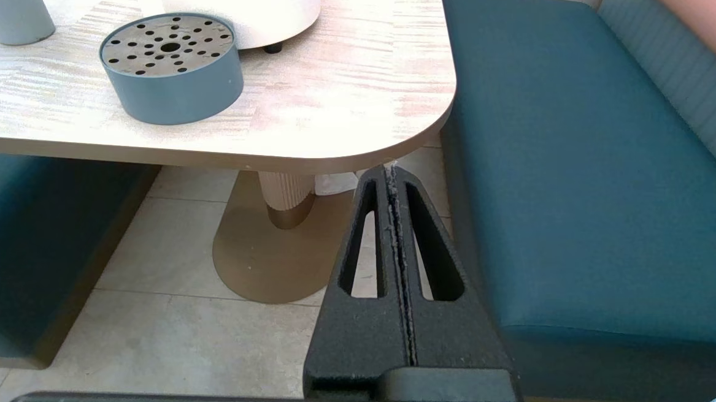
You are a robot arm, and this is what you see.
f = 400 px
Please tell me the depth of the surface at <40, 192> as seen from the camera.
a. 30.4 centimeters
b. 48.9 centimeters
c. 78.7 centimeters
c. 78.7 centimeters

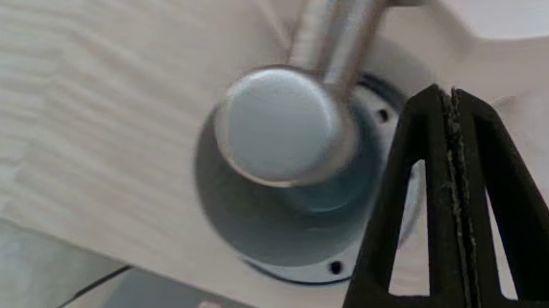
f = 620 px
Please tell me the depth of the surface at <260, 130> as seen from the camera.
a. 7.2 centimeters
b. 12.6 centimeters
b. 12.6 centimeters

